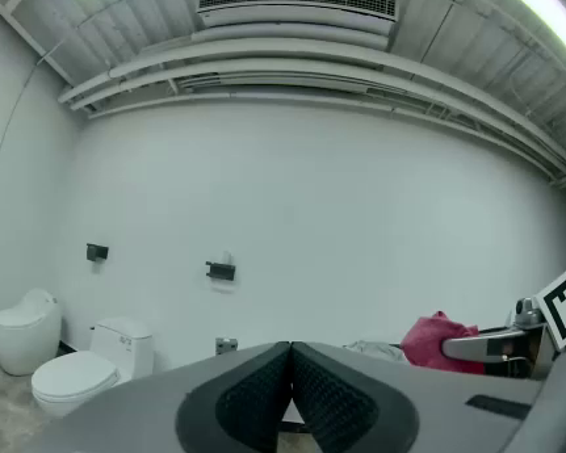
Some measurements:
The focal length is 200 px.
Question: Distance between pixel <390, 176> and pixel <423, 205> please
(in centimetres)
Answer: 33

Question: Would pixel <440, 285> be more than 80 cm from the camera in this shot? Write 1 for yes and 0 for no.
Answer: 1

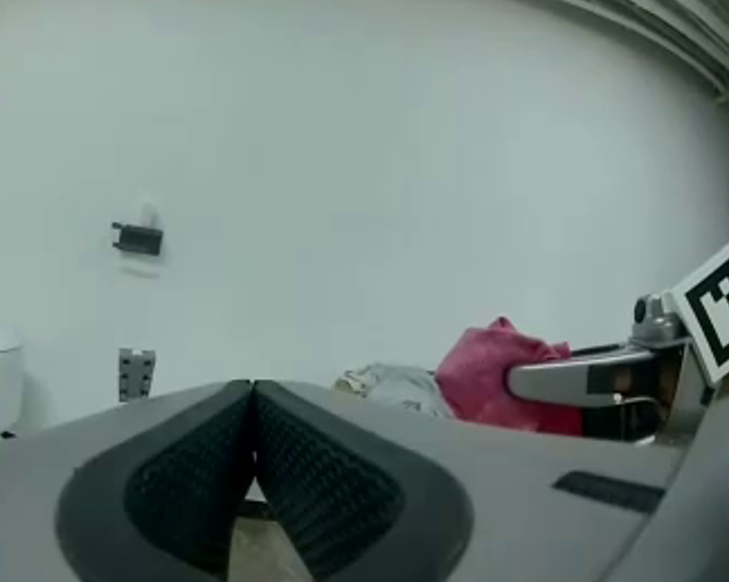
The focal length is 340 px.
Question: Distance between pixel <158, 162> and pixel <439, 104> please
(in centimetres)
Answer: 115

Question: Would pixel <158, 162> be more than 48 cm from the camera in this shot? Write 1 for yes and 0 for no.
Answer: 1

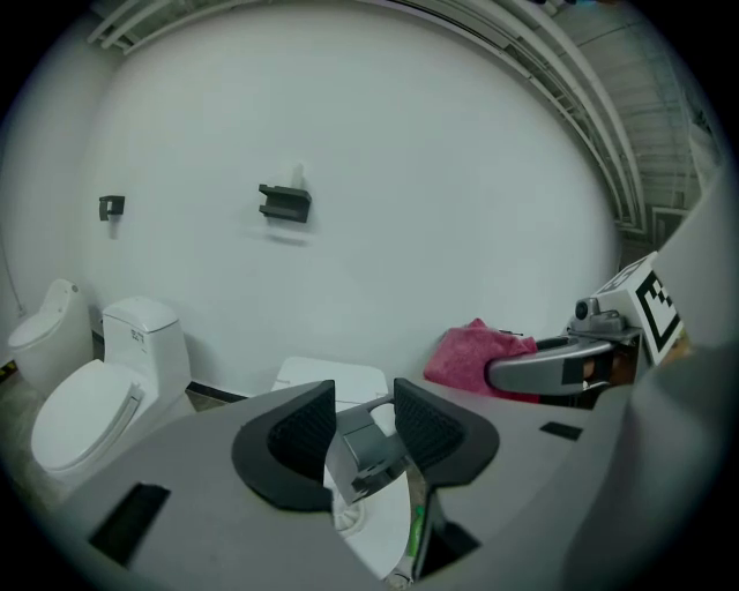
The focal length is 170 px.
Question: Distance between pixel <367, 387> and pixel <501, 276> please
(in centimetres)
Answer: 87

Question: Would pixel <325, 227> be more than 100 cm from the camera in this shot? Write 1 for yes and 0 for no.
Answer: 0

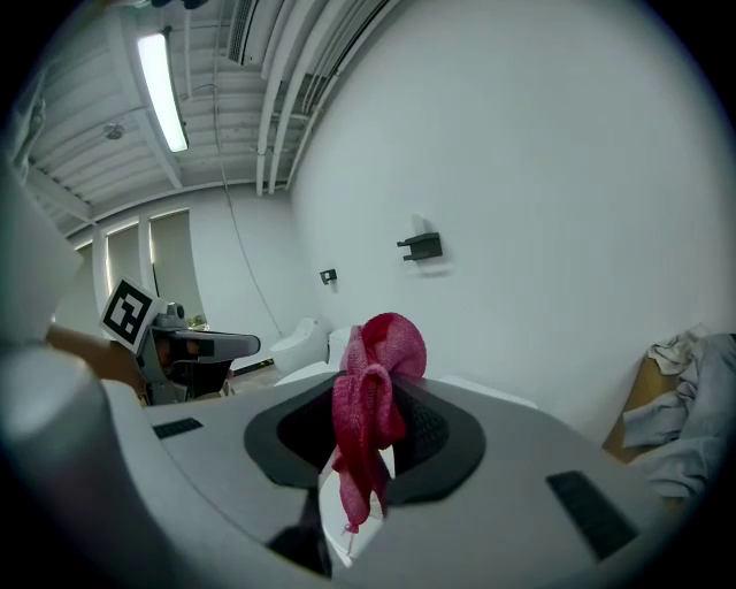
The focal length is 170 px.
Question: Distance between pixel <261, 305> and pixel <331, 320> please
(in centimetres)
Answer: 112

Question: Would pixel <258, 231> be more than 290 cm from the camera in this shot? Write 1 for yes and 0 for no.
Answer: 0

